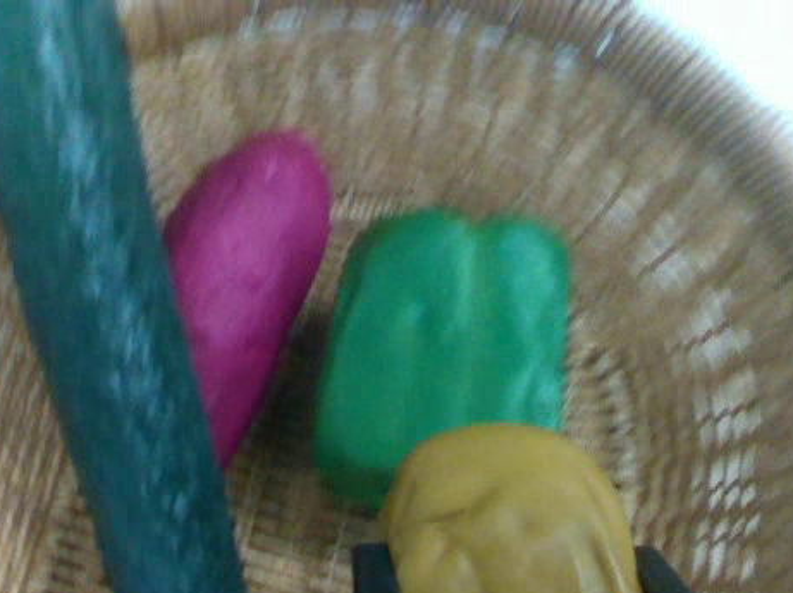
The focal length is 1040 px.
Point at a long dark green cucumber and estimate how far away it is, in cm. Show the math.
Location: (102, 361)
Endpoints: (37, 352), (181, 319)
Apparent size = √((181 − 37)² + (352 − 319)²) = 148 px
True size ≈ 3.7 cm
Distance = focal length × true size / apparent size = 1040 × 3.7 / 148 = 26.0 cm
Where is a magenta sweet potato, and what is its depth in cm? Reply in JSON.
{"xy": [246, 277], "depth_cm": 29.3}
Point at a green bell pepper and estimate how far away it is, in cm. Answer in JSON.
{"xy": [446, 344], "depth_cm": 26.3}
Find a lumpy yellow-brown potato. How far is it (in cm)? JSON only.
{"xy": [528, 583], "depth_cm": 15.7}
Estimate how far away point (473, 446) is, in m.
0.180
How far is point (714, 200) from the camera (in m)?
0.285
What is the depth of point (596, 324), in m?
0.321
